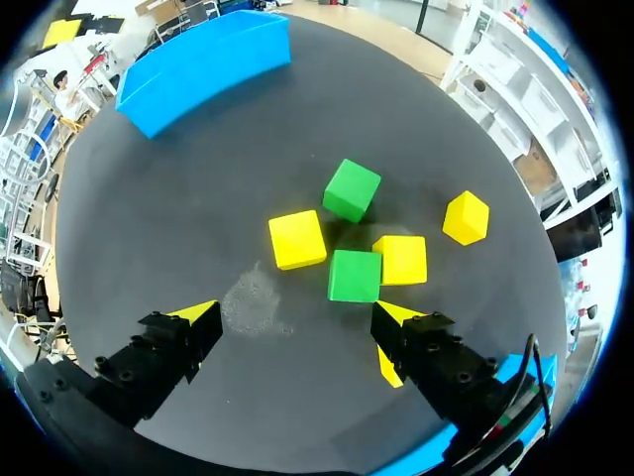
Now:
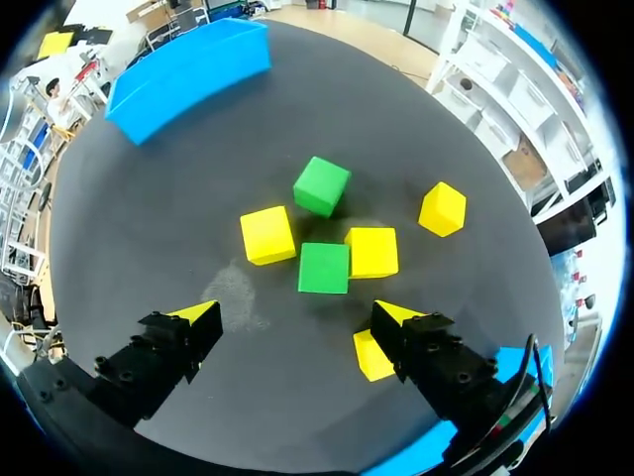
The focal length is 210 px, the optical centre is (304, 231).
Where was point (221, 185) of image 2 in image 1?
[243, 185]
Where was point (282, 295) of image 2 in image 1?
[309, 301]
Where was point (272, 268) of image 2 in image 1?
[298, 273]
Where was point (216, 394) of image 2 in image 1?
[234, 399]
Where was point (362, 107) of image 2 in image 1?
[386, 108]
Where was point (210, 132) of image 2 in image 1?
[229, 127]
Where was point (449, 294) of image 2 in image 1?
[468, 301]
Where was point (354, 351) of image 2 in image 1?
[377, 358]
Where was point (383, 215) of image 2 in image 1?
[409, 222]
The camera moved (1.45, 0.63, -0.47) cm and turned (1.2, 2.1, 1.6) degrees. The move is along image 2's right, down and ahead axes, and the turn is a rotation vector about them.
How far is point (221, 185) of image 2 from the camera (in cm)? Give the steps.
Same point in image 1: (243, 185)
Lens distortion: too large to triangulate
Depth by eye ≈ 17.1 cm
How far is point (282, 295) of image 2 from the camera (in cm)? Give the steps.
Same point in image 1: (309, 301)
Lens distortion: small
Corrected for the turn = (309, 301) rotated by (-1.2, -2.1, -1.6) degrees = (303, 306)
Parallax in x = 303 - 282 = 21 px
Pixels from centre = 303 - 304 = -1 px
Depth = (focal length * move right - pixels from centre * move ahead) / parallax = (210 * 1.45 - (-1) * (-0.47)) / 21 = (304.5 - 0.47) / 21 = 304.03 / 21 = 14.5 cm
